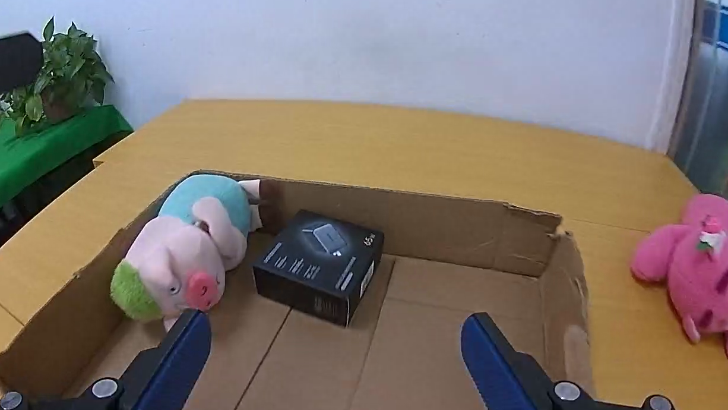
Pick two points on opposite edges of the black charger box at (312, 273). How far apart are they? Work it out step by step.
Actual span ≈ 10.5 cm
Edge pixels: (299, 311), (332, 218)
Span in the image = √((332 − 299)² + (311 − 218)²) = 99 px
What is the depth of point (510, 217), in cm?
35.3
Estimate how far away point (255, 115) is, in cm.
84.3
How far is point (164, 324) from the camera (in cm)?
32.4
